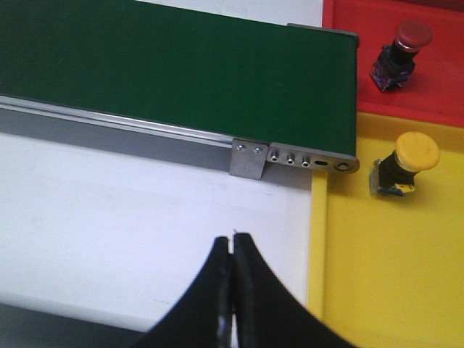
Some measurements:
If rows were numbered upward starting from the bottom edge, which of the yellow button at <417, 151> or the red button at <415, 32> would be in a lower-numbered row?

the yellow button

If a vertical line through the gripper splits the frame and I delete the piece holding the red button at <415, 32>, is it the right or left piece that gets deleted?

right

